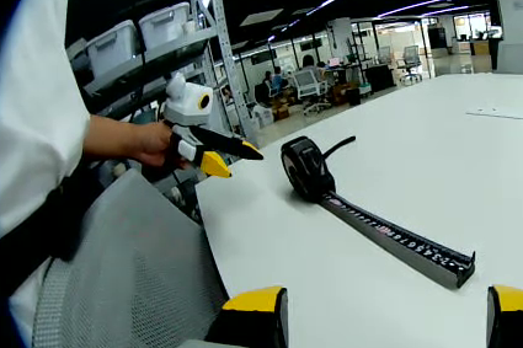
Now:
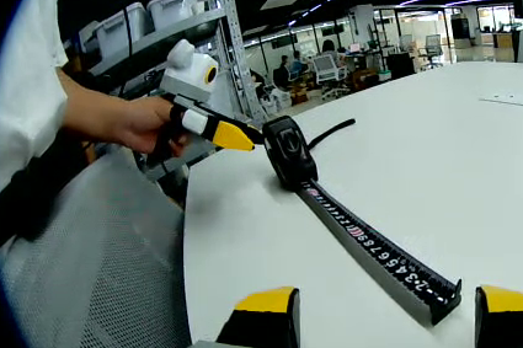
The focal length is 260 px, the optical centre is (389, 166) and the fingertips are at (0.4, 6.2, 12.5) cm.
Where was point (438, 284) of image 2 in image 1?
[457, 258]
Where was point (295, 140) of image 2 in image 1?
[317, 158]
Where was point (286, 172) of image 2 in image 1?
[308, 186]
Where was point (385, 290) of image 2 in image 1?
[417, 270]
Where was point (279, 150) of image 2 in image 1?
[302, 167]
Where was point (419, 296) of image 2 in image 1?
[446, 268]
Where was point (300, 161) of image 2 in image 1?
[320, 176]
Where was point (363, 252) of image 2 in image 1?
[395, 245]
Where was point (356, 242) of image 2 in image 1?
[387, 238]
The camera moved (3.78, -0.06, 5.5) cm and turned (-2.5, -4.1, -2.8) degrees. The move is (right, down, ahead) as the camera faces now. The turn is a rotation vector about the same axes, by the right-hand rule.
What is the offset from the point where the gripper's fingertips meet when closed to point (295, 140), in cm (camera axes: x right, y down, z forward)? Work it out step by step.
In image 1: (317, 158)
Lens distortion: small
With the camera's turn undone = (317, 158) rotated by (2.5, 4.1, 2.8) degrees = (337, 144)
Parallax in x = 337 - 295 = 42 px
Pixels from centre = 337 - 389 = -52 px
Depth = (focal length * move right - pixels from centre * move ahead) / parallax = (260 * 3.78 - (-52) * 5.5) / 42 = (982.8 - (-286)) / 42 = 1268.8 / 42 = 30.2 cm
Right of the camera: about -11.4 cm
Down from the camera: about -3.2 cm
From the fingertips = (right, down, depth) - fingertips = (-11.4, -3.2, 30.2) - (0.4, 6.2, 12.5) = (-11.8, -9.4, 17.7) cm
Is that point where the fingertips would close? no
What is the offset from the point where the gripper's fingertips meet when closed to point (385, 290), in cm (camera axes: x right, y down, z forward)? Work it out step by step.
In image 1: (417, 270)
Lens distortion: small
With the camera's turn undone = (417, 270) rotated by (2.5, 4.1, 2.8) degrees = (431, 260)
Parallax in x = 431 - 385 = 46 px
Pixels from centre = 431 - 389 = 42 px
Depth = (focal length * move right - pixels from centre * move ahead) / parallax = (260 * 3.78 - 42 * 5.5) / 46 = (982.8 - 231) / 46 = 751.8 / 46 = 16.3 cm
Right of the camera: about -0.3 cm
Down from the camera: about 8.4 cm
From the fingertips = (right, down, depth) - fingertips = (-0.3, 8.4, 16.3) - (0.4, 6.2, 12.5) = (-0.7, 2.2, 3.8) cm
Is that point where the fingertips would close? no
